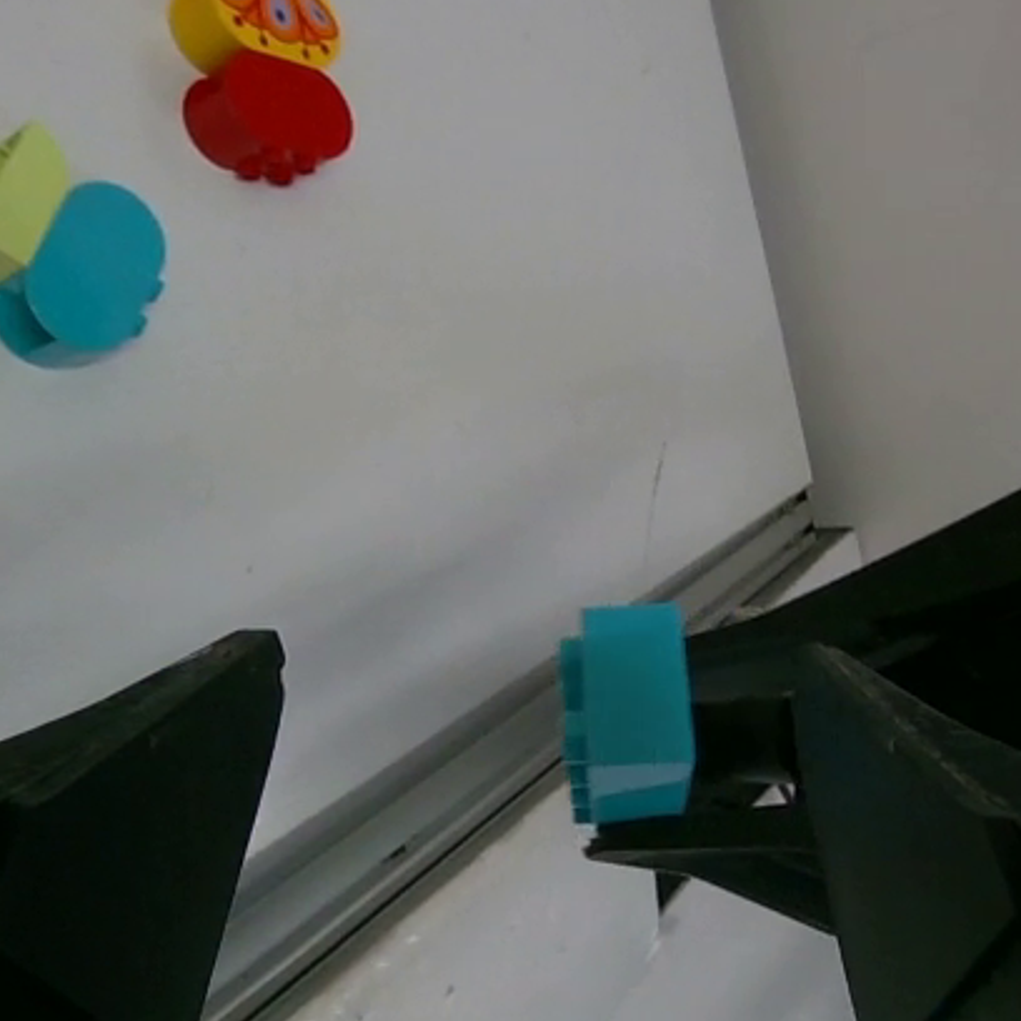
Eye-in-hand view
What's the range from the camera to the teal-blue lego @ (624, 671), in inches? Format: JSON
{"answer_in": 7.3}
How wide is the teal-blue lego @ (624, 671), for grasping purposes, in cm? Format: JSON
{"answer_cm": 2.4}
